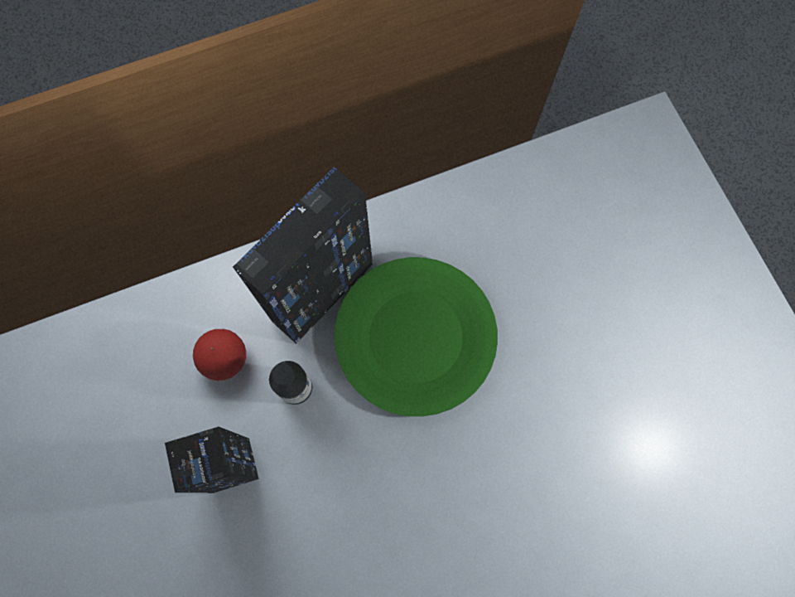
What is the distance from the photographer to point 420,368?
3.674ft

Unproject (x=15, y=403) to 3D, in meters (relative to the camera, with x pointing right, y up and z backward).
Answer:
(-0.623, -0.171, -1.107)

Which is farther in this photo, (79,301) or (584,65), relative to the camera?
(584,65)

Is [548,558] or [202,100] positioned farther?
[202,100]

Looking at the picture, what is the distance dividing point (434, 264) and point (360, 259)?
0.136 meters

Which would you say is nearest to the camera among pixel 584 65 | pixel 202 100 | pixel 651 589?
pixel 651 589

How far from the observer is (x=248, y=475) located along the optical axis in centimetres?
99.9

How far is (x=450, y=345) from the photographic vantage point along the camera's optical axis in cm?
113.1

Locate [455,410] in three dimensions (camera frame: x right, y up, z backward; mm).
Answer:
(94, -181, -1105)

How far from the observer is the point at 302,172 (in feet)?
5.451

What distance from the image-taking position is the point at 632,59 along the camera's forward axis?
7.507ft

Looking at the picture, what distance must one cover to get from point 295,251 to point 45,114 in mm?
588

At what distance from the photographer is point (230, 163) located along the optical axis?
1503 millimetres

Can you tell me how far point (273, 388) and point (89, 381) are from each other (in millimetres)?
335

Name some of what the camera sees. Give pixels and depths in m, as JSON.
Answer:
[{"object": "box", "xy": [210, 461], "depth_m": 0.891}, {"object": "plate", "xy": [416, 337], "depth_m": 1.135}]

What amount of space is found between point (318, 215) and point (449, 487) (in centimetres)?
48.2

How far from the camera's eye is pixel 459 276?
114.9cm

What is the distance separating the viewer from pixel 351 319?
1.132m
